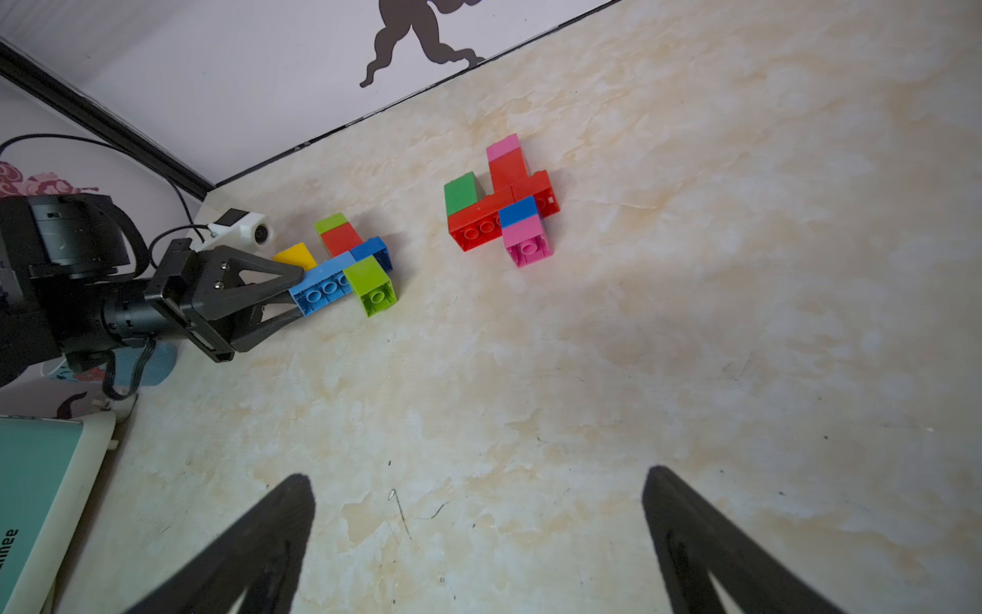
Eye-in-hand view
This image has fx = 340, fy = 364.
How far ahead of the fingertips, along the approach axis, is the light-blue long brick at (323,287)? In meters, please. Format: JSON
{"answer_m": 0.237}
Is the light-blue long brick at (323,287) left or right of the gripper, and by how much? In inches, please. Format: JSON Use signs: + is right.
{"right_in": -6.0}
